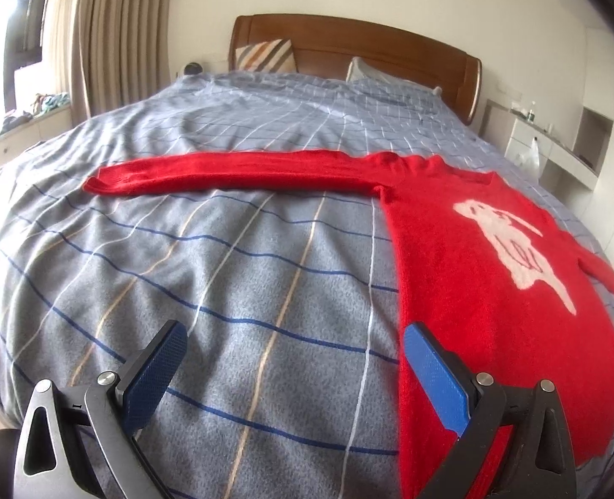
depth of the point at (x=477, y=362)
~110 millimetres

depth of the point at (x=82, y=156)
~284 millimetres

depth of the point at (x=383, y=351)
~123 millimetres

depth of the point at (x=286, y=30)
~1275 millimetres

